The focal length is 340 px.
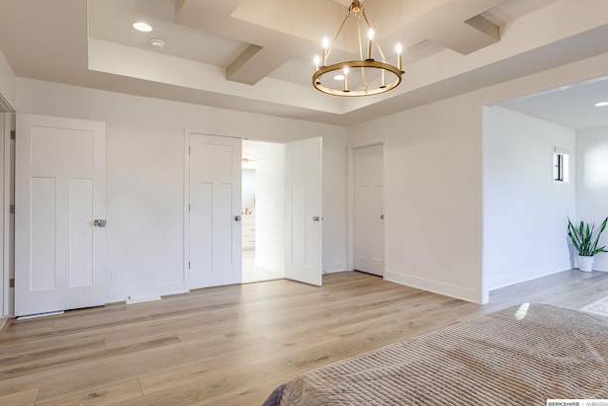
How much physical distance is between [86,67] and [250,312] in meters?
2.98

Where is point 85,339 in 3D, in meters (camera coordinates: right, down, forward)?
(-1.88, 1.17, 2.91)

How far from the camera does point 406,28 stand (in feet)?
9.43

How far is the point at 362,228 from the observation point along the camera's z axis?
19.2ft

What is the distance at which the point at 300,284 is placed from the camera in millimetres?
4917

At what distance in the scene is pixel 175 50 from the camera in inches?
147

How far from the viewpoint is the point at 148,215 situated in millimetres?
4316

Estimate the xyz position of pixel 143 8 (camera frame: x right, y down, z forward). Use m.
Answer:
(-1.35, -1.64, 2.89)

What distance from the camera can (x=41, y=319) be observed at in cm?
340

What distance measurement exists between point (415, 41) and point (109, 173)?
11.9 feet

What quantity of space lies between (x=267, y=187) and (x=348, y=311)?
313 centimetres

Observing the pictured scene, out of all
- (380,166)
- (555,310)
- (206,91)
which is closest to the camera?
(555,310)

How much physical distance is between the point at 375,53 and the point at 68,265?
13.0ft

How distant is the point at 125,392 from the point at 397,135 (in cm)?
445

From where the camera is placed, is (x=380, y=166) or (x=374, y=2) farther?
(x=380, y=166)

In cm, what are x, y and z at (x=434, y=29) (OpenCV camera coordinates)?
(109, -146, 289)

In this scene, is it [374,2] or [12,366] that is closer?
[12,366]

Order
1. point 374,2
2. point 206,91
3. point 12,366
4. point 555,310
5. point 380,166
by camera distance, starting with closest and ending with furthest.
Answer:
1. point 555,310
2. point 12,366
3. point 374,2
4. point 206,91
5. point 380,166

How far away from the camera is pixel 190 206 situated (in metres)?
4.59

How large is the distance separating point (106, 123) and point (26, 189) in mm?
1095

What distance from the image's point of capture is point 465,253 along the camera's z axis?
4.20 meters

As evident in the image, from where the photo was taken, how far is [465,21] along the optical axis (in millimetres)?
2824
